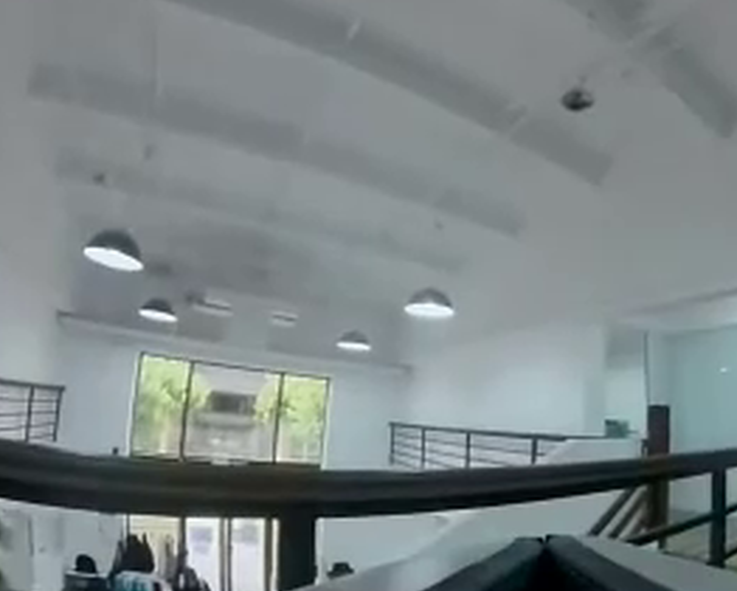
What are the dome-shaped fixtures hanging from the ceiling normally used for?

Lighting the room

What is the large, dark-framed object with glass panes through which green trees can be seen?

A window

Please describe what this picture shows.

The picture shows a bright, white-walled interior seen from behind a dark railing, with lamps hanging from a high ceiling and trees visible through tall windows.

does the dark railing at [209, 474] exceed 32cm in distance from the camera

yes

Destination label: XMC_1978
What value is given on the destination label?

The destination label gives the value XMC_1978.

